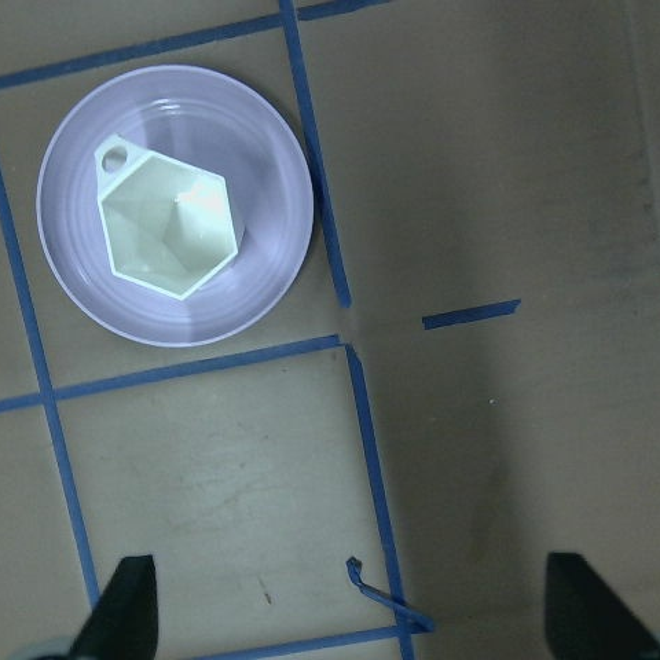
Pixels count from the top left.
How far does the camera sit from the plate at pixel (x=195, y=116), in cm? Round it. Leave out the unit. 46
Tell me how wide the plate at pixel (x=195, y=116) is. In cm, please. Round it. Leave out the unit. 20
